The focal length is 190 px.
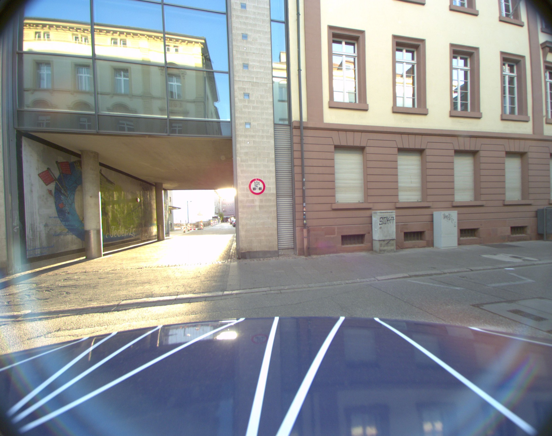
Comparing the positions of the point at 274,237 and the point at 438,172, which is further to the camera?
the point at 438,172

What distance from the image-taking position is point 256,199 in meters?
6.59

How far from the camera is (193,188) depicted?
16.8 m

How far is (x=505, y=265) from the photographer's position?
5.81 meters

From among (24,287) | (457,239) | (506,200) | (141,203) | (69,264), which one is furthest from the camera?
(141,203)

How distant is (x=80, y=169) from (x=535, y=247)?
60.2 ft

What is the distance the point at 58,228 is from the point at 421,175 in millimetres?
13926

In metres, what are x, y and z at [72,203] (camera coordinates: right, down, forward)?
(-7.94, -0.64, 7.53)

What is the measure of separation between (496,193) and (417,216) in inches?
164

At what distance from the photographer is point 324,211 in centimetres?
700

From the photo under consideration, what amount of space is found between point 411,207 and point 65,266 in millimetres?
13070

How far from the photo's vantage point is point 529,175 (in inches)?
346

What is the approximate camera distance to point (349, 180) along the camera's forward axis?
7.43 m

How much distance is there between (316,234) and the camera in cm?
692

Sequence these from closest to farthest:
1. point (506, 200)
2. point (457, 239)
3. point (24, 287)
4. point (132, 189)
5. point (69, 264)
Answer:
point (24, 287), point (69, 264), point (457, 239), point (506, 200), point (132, 189)

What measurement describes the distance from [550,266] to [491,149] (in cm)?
534

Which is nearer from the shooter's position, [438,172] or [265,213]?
[265,213]

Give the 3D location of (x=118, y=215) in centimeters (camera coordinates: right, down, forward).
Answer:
(-845, -24, 1030)

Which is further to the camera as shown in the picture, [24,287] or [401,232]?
[401,232]

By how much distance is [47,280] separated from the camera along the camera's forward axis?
17.6ft

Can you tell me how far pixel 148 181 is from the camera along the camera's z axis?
42.4ft

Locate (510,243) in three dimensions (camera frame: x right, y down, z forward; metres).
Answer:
(10.28, 1.03, 8.54)

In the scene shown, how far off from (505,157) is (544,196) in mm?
2657
